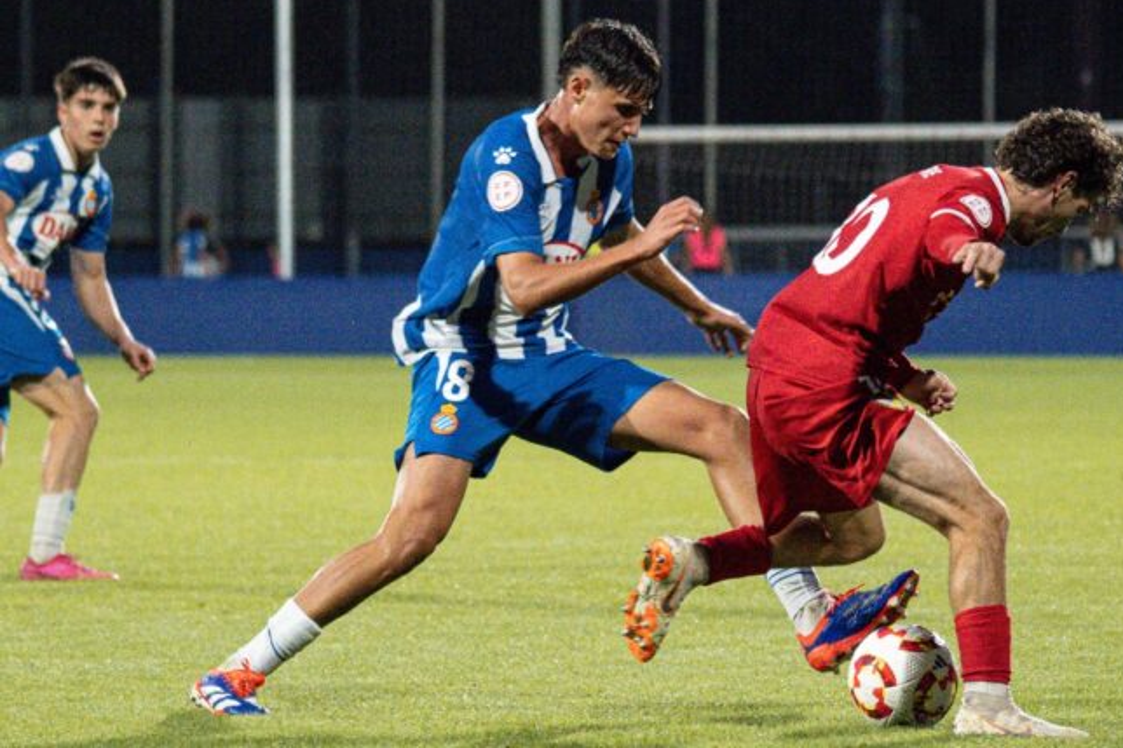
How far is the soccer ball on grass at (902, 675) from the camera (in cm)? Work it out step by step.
Opposite edges: (845, 675), (958, 675)
Actual size ≈ 30.6 cm
Size in the image = 958 - 845 = 113 px
Focal length ≈ 4520 px
Distance = focal length · actual size / size in the image = 4520 · 30.6 / 113 = 1224.0 cm
